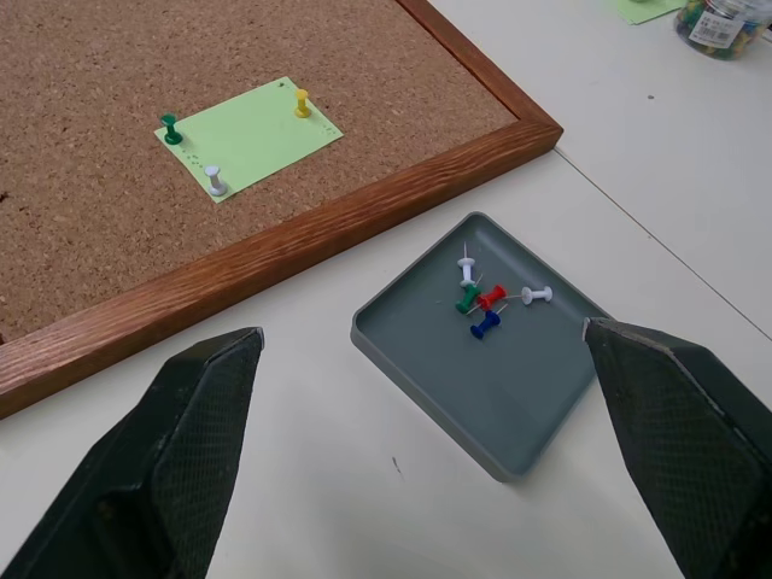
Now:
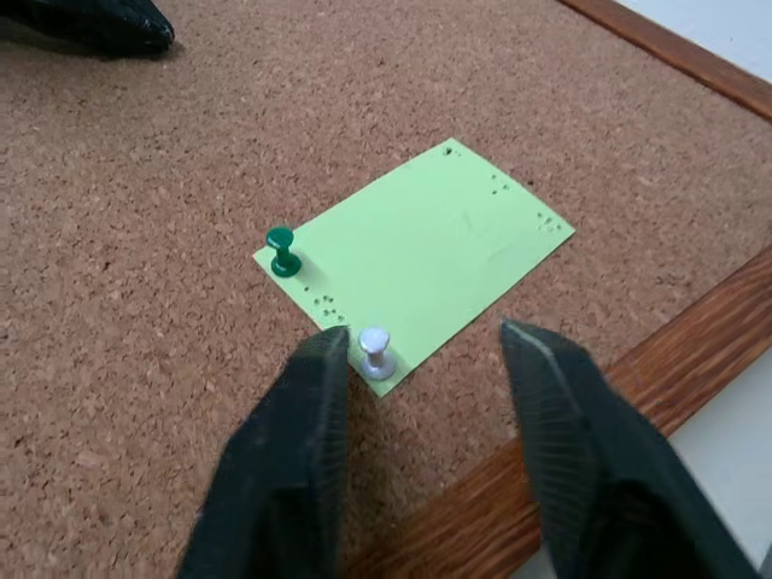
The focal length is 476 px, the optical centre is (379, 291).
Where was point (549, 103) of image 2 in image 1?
[354, 60]
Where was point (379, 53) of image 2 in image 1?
[251, 15]
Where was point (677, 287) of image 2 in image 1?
[390, 167]
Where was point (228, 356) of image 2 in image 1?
[137, 179]
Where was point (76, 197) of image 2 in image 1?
[41, 88]
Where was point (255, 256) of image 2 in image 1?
[155, 132]
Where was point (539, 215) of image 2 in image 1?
[324, 125]
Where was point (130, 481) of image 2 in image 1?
[83, 229]
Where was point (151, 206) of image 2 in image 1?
[91, 99]
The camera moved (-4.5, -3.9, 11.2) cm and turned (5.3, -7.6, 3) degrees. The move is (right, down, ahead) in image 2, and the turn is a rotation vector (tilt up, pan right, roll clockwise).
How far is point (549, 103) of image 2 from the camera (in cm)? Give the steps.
Match in image 1: (354, 60)
Lens distortion: small
Corrected for the turn = (354, 60) rotated by (-5.3, 7.6, -3) degrees = (407, 112)
Shift in x = 407 - 549 = -142 px
Pixels from centre = 407 - 379 = 28 px
Depth = (focal length * move right - pixels from centre * move ahead) / shift = (476 * (-4.5) - 28 * 11.2) / (-142) = (-2142 - 313.6) / (-142) = -2455.6 / (-142) = 17.3 cm
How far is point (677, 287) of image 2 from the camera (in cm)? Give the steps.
Match in image 1: (390, 167)
Lens distortion: small
Corrected for the turn = (390, 167) rotated by (-5.3, 7.6, -3) degrees = (448, 210)
Shift in x = 448 - 677 = -229 px
Pixels from centre = 448 - 379 = 69 px
Depth = (focal length * move right - pixels from centre * move ahead) / shift = (476 * (-4.5) - 69 * 11.2) / (-229) = (-2142 - 772.8) / (-229) = -2914.8 / (-229) = 12.7 cm
